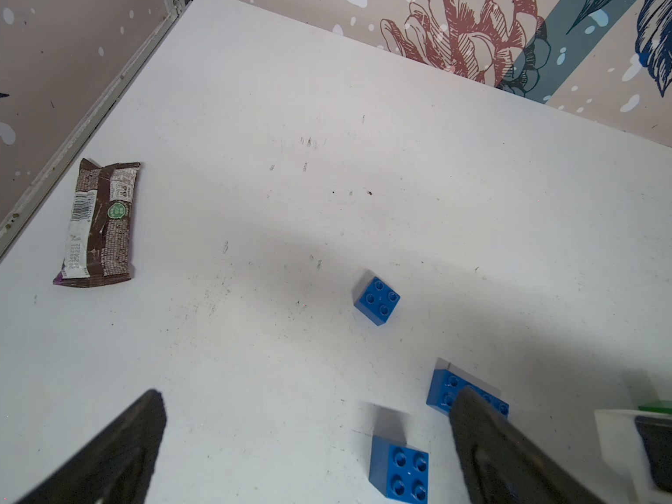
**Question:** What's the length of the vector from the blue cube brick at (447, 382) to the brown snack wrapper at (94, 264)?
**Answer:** 33.4cm

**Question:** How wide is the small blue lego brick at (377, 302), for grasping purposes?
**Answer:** 3.2cm

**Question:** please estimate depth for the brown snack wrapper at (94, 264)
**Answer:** 26.8cm

